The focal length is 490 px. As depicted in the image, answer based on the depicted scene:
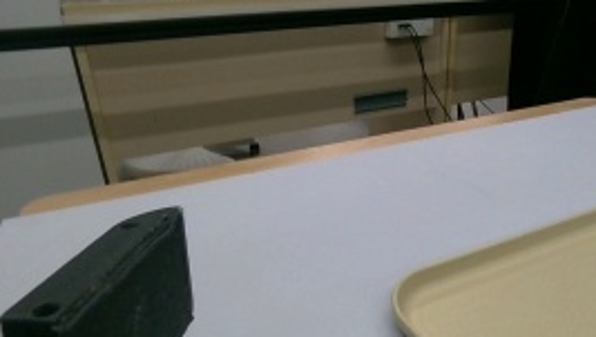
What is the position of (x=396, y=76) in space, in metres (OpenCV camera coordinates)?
(0.334, -0.308, 1.633)

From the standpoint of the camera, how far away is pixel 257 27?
111.7cm

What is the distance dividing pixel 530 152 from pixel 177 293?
461mm

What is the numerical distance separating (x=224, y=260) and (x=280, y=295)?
2.34 inches

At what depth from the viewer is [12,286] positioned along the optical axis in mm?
316

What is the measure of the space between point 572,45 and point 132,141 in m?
1.238

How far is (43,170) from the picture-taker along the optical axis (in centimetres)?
133.6

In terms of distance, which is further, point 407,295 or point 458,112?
point 458,112

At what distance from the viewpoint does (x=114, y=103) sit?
4.513 ft

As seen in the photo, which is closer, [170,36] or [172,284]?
[172,284]

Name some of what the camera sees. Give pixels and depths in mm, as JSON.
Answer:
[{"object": "tray", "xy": [568, 309], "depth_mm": 243}]

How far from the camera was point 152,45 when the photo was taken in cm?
135.7

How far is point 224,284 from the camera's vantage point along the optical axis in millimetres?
300

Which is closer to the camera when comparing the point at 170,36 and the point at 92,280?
the point at 92,280

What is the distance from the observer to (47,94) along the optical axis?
50.68 inches

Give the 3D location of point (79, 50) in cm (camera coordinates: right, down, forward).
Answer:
(-54.5, -29.5, 130.3)

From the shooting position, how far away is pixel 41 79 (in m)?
1.270

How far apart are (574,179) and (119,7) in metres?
1.178
